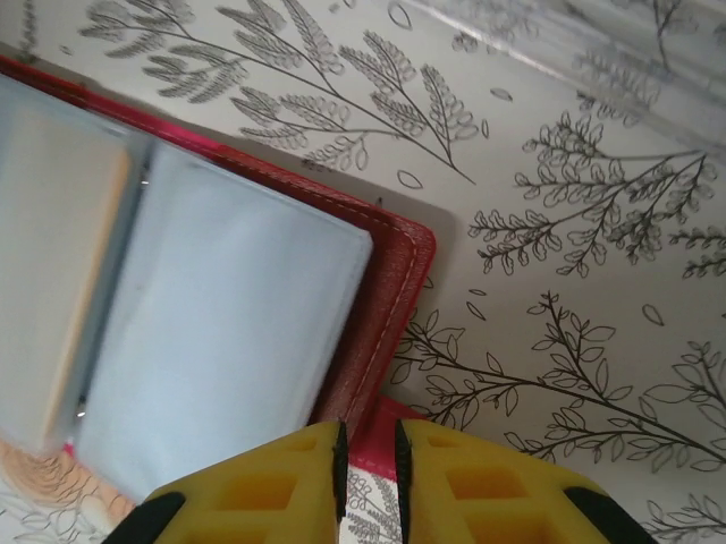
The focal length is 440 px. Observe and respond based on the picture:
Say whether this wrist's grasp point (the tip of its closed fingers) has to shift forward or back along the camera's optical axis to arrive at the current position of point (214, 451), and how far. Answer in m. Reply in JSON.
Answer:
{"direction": "forward", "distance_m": 0.019}

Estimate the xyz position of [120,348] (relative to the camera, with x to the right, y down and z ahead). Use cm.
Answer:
(-6.5, 2.0, 11.6)

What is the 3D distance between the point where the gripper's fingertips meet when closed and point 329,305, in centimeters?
3.1

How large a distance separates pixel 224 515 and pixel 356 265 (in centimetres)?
5.5

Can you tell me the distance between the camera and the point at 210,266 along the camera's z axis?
10.8 cm

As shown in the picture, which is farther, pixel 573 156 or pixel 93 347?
pixel 93 347

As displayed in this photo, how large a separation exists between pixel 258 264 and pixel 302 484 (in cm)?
5.3

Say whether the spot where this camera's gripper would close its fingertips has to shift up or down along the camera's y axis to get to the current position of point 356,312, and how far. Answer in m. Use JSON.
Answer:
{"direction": "up", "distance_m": 0.026}

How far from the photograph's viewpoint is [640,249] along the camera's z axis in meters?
0.10

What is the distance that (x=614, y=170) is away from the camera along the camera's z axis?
94 millimetres

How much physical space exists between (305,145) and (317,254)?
0.03 meters

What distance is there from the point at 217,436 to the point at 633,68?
127 mm

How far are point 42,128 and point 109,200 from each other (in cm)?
2.6

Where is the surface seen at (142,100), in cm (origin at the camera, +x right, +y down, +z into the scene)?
(-6.0, -4.6, 11.7)

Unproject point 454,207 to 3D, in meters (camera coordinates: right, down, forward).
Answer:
(0.020, -0.015, 0.102)

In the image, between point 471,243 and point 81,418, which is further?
point 81,418

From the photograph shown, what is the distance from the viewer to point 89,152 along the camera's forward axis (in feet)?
0.37

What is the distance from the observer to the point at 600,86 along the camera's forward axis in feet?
0.30

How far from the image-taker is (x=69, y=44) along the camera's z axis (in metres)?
0.12

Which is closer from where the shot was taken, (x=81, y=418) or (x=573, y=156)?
(x=573, y=156)

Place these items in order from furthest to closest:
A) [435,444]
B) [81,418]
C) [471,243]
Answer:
1. [81,418]
2. [471,243]
3. [435,444]

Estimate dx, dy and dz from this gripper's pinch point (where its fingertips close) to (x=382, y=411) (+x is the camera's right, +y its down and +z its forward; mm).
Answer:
(3, -1, 16)

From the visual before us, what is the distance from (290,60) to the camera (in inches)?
4.20

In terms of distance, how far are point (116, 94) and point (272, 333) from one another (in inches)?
3.09

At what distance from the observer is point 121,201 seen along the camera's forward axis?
11.3cm

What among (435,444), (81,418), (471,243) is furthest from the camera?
(81,418)

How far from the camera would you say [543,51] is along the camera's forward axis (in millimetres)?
94
